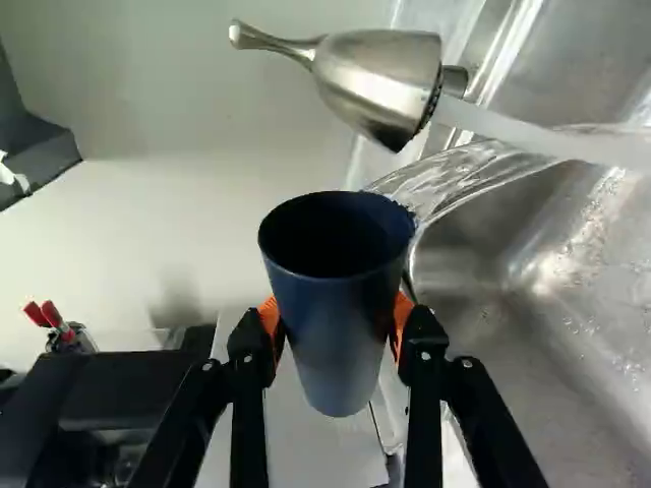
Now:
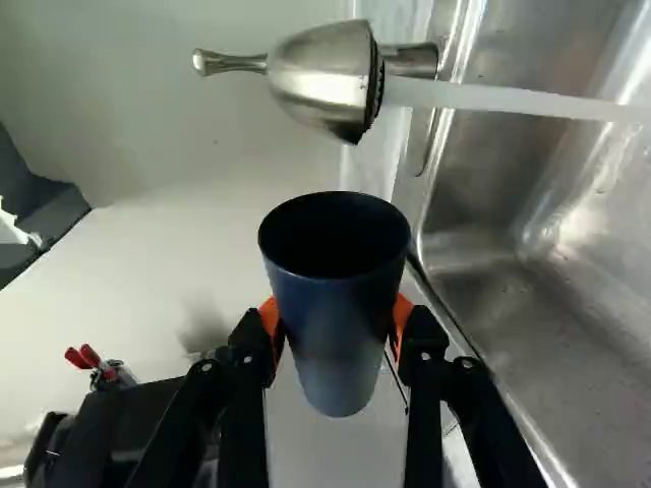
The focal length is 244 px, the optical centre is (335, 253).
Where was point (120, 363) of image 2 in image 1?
[82, 327]
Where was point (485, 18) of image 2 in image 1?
[518, 58]
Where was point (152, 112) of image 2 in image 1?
[168, 72]
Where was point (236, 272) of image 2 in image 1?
[222, 254]
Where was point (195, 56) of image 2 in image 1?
[232, 26]
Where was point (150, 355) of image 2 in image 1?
[113, 323]
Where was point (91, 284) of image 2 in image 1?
[65, 238]
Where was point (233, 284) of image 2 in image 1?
[217, 264]
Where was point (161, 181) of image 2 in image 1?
[163, 145]
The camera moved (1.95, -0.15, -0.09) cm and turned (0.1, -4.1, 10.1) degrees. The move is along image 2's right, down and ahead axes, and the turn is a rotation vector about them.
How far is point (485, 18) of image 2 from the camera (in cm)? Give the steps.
Match in image 1: (518, 58)
Lens distortion: too large to triangulate
Depth by eye: about 23.6 cm
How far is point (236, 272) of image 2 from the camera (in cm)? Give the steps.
Match in image 1: (222, 254)
Lens distortion: small
Corrected for the turn = (222, 254) rotated by (-0.1, 4.1, -10.1) degrees = (244, 272)
Shift in x = 244 - 236 = 8 px, too small to triangulate
Depth by eye: about 55.5 cm
